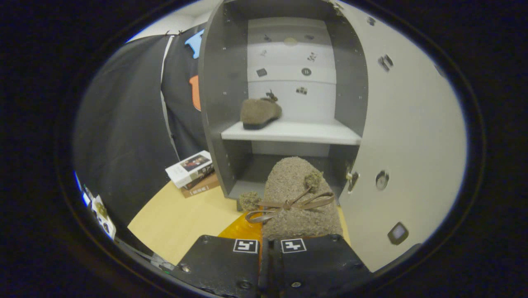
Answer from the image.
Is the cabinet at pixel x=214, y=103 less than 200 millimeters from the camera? no
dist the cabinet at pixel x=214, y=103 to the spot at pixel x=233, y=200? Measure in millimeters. Around 432 millimeters, point to point.
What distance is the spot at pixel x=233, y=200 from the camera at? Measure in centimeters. I'd estimate 51 centimeters.
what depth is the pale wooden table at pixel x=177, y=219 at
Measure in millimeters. Roughly 364 millimeters.
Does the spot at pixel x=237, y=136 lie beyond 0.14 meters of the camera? yes
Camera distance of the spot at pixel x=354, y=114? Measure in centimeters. About 32 centimeters.
